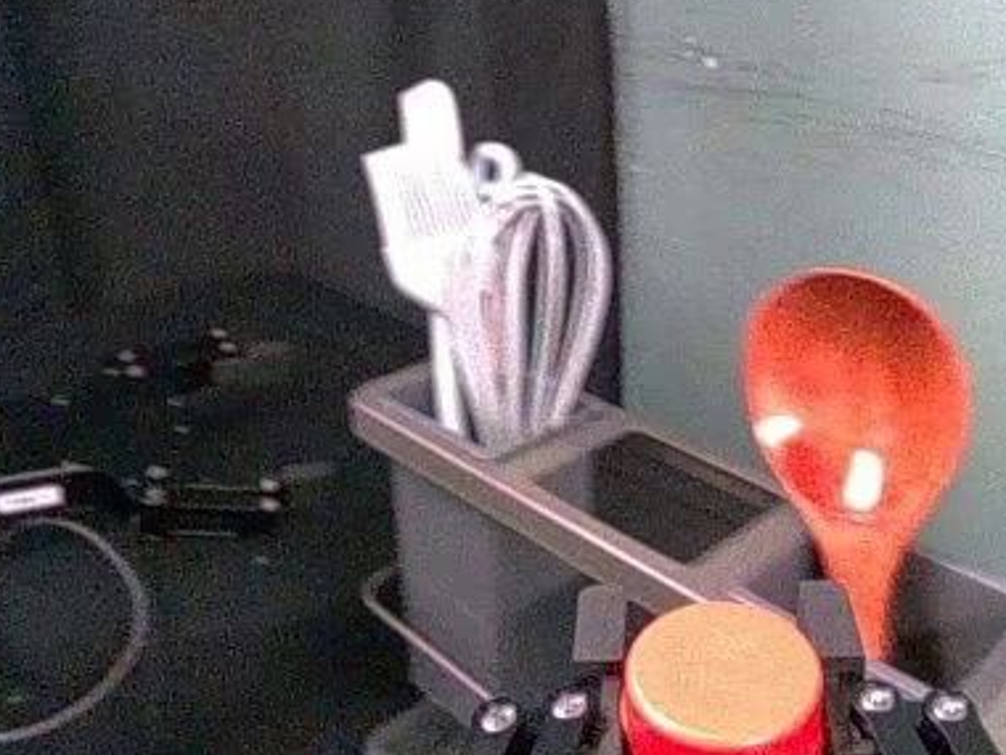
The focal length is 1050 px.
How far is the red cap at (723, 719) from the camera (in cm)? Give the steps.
Real size: about 2.4 cm
Endpoints: (620, 719), (824, 719)
Size in the image = 824 - 620 = 204 px
Depth = focal length * real size / size in the image = 1050 * 2.4 / 204 = 12.4 cm
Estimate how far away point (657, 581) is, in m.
0.265
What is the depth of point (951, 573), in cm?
26.8
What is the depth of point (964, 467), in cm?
86.8
